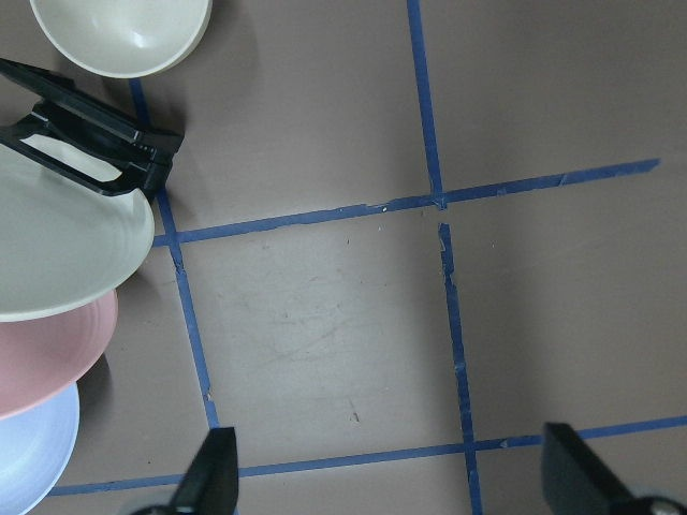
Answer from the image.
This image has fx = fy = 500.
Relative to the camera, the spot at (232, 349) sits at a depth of 46.7 centimetres.
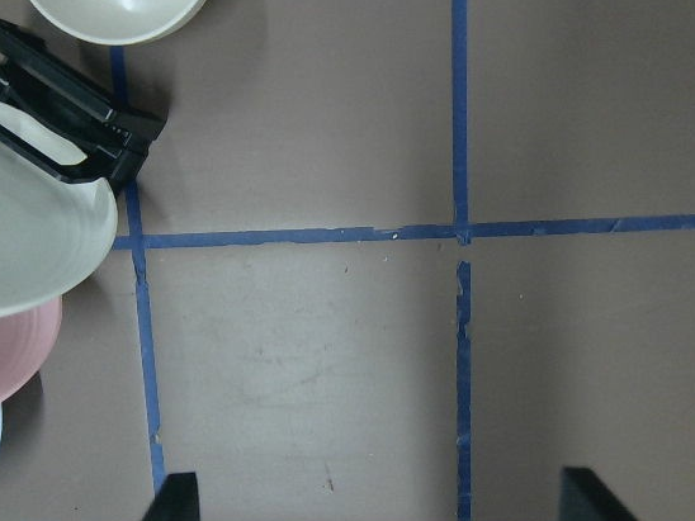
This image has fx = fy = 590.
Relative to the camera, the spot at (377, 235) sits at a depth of 42.6 centimetres.
